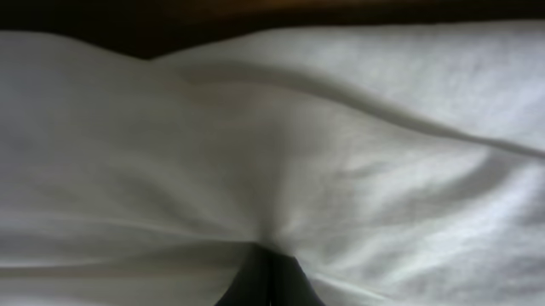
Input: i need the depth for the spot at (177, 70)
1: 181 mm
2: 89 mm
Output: 2
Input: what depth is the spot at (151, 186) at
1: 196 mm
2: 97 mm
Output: 2
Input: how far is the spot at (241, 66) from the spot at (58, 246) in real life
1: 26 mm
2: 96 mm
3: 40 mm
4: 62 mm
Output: 2
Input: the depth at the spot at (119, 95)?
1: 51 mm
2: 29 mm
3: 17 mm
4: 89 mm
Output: 4
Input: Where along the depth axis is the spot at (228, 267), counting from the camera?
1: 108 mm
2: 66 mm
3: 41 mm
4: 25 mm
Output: 1
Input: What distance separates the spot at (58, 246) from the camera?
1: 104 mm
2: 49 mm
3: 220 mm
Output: 1
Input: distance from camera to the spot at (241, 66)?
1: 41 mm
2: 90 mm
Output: 2
